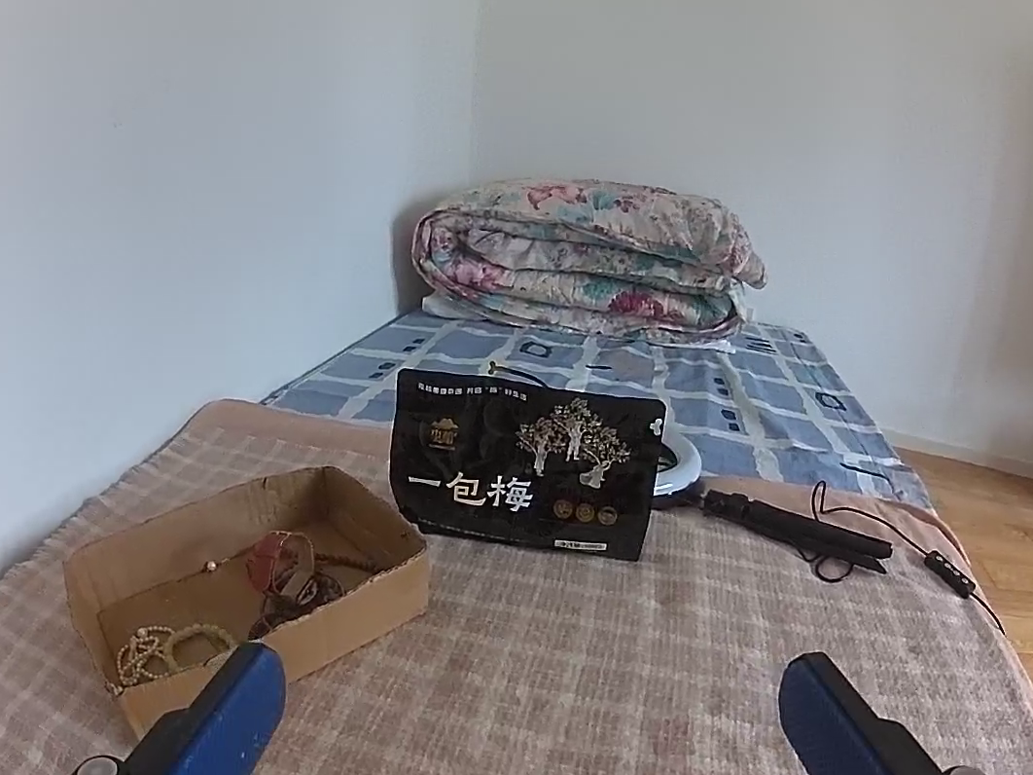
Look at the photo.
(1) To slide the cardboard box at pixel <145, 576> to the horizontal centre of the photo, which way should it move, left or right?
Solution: right
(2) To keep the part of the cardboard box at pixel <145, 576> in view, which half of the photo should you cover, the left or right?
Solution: right
